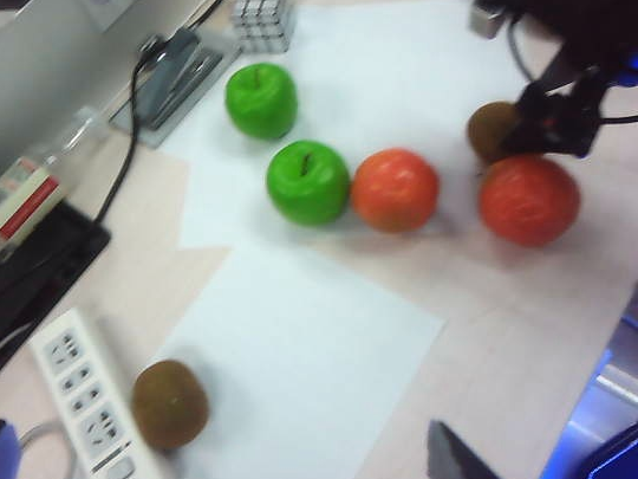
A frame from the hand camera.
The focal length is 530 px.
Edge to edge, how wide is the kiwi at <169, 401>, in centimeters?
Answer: 5.7
